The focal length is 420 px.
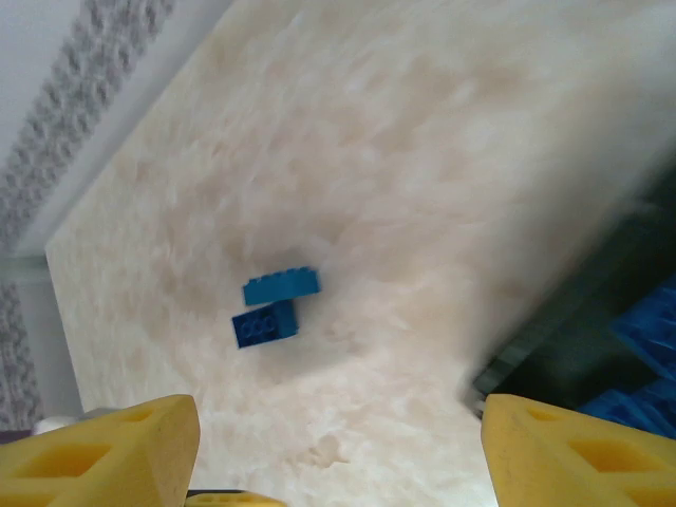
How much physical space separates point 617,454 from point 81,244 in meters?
0.726

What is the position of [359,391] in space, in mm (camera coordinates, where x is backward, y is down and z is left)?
(-341, 109, -18)

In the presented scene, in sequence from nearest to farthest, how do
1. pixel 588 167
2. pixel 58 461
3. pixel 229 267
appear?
1. pixel 58 461
2. pixel 588 167
3. pixel 229 267

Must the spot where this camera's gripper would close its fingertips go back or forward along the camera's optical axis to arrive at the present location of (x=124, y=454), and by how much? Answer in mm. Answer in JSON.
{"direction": "back", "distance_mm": 28}

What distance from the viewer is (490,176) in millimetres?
266

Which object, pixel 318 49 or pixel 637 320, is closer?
pixel 637 320

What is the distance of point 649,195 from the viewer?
21.6cm

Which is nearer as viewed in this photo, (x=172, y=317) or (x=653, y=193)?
(x=653, y=193)

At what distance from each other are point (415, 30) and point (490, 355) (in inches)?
9.02

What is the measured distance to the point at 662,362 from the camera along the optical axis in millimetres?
199

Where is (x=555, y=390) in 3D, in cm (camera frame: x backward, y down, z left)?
(-24.9, 8.0, -13.1)

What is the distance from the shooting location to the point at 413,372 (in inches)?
12.19

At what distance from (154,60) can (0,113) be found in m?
0.175

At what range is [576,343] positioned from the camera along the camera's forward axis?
240mm

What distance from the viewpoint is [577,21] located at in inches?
9.10

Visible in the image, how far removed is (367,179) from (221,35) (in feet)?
0.751

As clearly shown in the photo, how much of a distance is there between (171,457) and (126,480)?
0.66 inches

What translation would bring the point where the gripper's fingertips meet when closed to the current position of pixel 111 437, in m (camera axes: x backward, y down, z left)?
(0.023, -0.004, 0.040)

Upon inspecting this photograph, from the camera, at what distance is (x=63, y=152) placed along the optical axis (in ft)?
1.751

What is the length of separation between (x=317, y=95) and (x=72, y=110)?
31.7 cm

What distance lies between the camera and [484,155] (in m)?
0.267

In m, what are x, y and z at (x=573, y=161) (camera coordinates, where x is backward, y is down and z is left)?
(-0.237, -0.056, -0.135)

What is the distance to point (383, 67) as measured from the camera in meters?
0.305

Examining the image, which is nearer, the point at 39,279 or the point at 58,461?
the point at 58,461

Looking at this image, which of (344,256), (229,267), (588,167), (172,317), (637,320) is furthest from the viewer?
(172,317)

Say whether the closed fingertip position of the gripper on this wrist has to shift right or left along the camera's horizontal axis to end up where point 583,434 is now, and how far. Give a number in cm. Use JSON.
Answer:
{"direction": "right", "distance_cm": 4.1}

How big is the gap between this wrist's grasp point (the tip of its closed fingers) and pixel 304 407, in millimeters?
304
